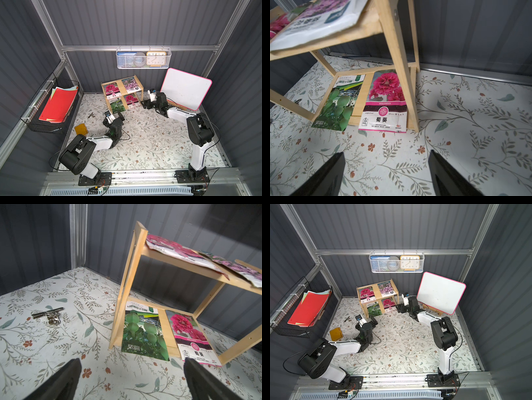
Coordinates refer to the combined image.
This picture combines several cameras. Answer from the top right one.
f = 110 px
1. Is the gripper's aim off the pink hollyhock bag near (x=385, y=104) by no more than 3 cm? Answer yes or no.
no
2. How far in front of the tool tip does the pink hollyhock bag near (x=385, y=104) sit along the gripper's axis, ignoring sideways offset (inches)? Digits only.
6.7
